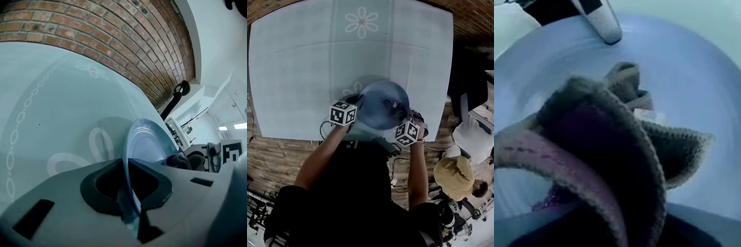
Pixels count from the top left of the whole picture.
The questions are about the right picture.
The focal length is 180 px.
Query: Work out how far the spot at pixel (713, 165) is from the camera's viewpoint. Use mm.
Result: Approximately 130mm.
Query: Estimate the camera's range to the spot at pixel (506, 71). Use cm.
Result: 14.7cm.
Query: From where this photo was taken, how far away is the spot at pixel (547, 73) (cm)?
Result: Somewhere near 17.0cm.
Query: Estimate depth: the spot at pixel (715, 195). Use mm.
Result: Looks like 118mm.
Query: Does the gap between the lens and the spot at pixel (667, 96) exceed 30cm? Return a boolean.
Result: false
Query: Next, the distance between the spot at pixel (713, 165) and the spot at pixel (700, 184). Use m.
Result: Roughly 0.019m in a straight line.
